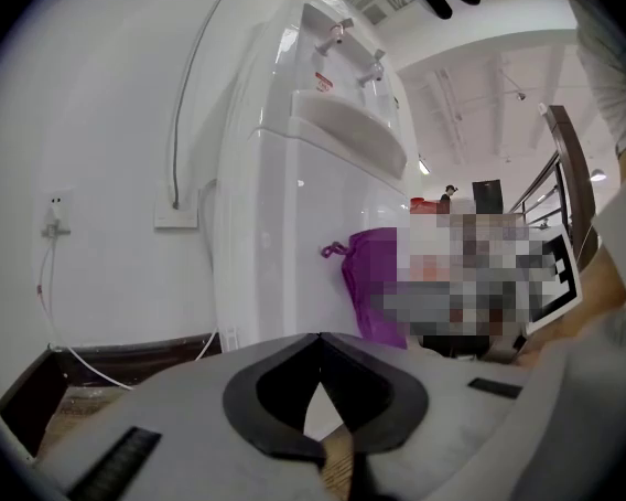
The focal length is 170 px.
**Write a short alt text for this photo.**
A wide-angle view past a gripper shows a white water dispenser with a purple bag beside it.

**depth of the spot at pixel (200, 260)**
The distance from the camera to the spot at pixel (200, 260) is 319 mm.

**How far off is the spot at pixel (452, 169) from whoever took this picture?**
The estimated depth of the spot at pixel (452, 169) from the camera is 4444 mm.

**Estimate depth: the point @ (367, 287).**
The point @ (367, 287) sits 160 mm from the camera.

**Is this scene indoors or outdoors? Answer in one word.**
Indoors

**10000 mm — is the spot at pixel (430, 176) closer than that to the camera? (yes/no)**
yes

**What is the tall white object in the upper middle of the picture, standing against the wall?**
A water dispenser

